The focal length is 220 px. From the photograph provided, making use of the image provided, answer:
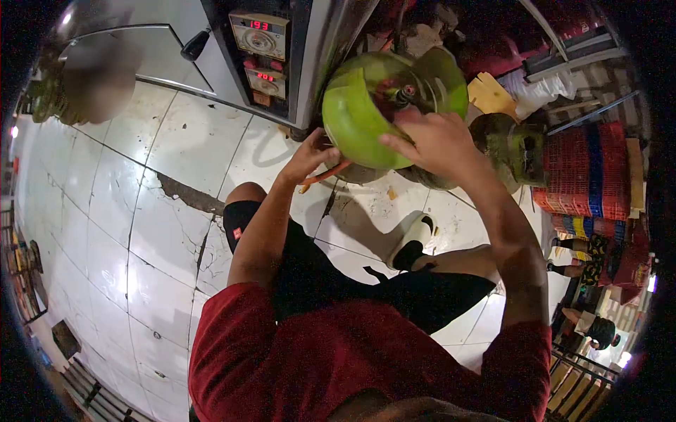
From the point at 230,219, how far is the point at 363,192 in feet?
1.712

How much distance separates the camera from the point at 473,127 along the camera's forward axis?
0.513m

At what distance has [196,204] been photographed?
28.58 inches

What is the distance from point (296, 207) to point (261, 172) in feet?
0.603

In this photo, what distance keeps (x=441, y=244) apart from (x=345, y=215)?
48.9 cm

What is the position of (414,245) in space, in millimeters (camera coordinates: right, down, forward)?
(328, 159, 809)

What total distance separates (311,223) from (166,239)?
62.8cm

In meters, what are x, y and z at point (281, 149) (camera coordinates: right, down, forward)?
(-0.190, -0.212, 0.781)

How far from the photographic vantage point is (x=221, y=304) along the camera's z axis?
259mm

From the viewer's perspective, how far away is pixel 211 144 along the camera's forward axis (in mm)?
719

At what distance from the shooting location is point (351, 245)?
85.5 cm

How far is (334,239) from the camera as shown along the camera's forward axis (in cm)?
83.8

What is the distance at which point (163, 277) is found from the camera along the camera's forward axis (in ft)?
2.323

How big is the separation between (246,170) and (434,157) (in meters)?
0.669

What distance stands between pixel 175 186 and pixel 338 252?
2.316 ft

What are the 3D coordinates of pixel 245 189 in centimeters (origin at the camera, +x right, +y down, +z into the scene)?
(-21.8, -4.2, 51.7)

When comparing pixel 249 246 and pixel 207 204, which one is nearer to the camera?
pixel 249 246

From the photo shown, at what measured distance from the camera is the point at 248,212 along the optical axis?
51.5cm

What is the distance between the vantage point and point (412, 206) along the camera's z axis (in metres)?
0.886

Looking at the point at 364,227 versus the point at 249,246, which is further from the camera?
the point at 364,227
